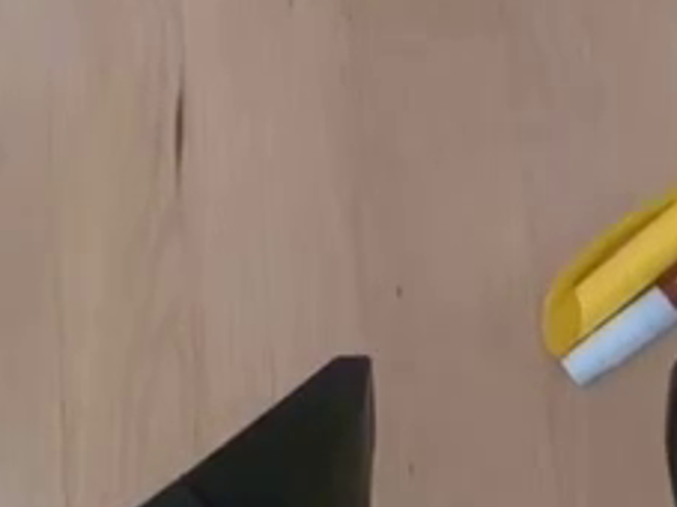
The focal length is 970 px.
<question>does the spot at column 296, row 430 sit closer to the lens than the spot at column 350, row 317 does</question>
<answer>yes</answer>
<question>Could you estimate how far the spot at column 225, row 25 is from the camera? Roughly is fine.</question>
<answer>Looks like 11 inches.</answer>
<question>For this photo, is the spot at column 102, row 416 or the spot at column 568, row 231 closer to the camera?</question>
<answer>That's the spot at column 568, row 231.</answer>
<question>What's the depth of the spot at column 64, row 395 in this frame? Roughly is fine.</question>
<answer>The depth is 11 inches.</answer>
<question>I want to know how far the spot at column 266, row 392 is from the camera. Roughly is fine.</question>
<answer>Its depth is about 11 inches.</answer>
